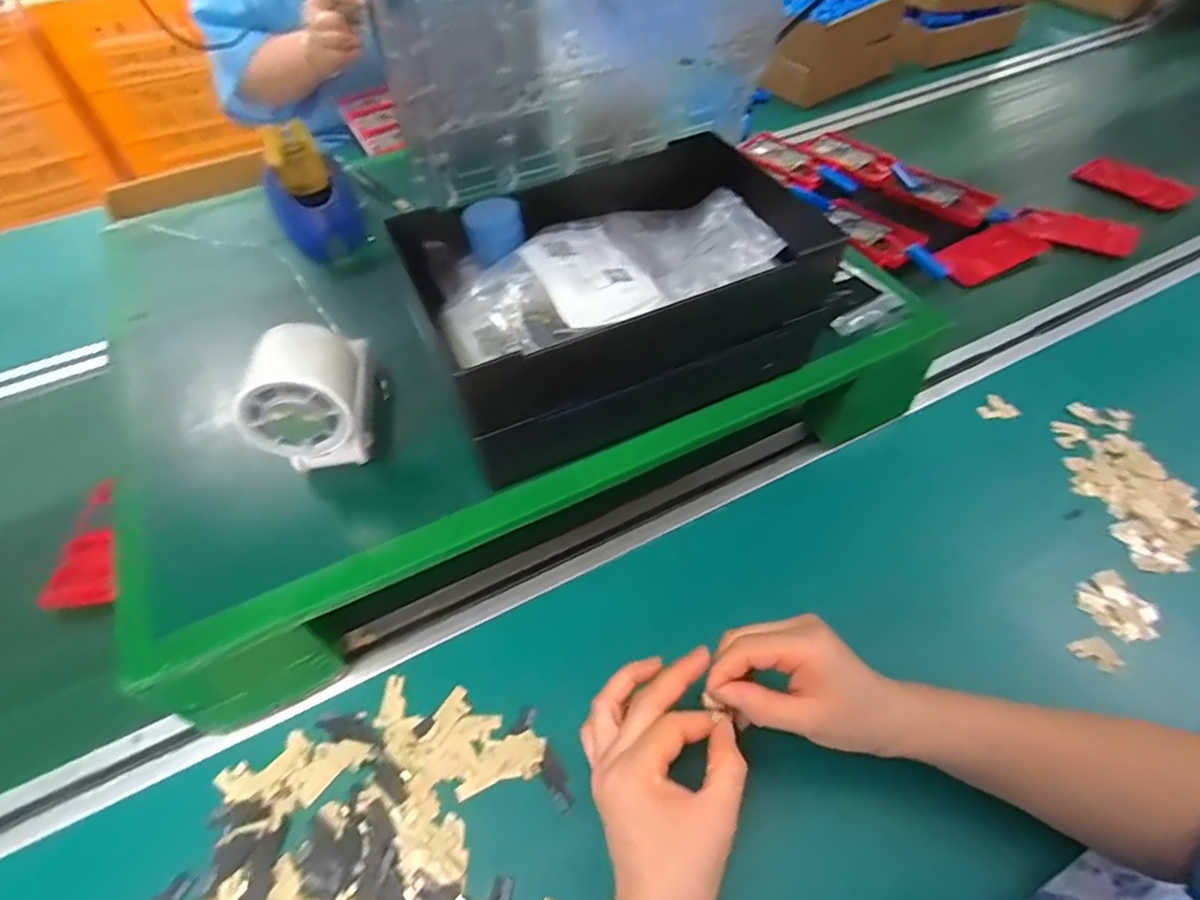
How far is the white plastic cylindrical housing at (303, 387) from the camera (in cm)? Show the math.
Opposite edges: (302, 322), (302, 471)
Actual size ~ 9.3 cm
Size in pixels = 471 - 322 = 149 px
Focal length ~ 640 px
Distance from the camera = focal length * actual size / size in pixels = 640 * 9.3 / 149 = 39.9 cm
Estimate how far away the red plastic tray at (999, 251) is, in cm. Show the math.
Opposite edges: (951, 280), (1035, 238)
Actual size ~ 10.6 cm
Size in pixels = sqrt((1035 - 951)**2 + (280 - 238)**2) = 94 px
Distance from the camera = focal length * actual size / size in pixels = 640 * 10.6 / 94 = 72.2 cm
